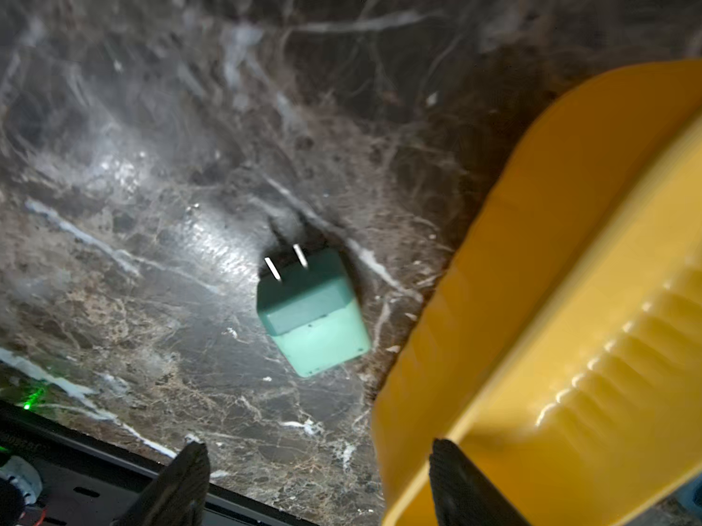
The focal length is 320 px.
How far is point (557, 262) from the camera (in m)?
0.100
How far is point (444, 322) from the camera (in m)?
0.149
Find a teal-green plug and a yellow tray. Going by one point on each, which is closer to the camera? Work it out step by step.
Teal-green plug: pixel (308, 309), depth ≈ 13.4 cm
Yellow tray: pixel (588, 356), depth ≈ 21.1 cm
Compare the depths: 13.4 < 21.1
Closer to the camera: teal-green plug
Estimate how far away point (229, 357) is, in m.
0.175
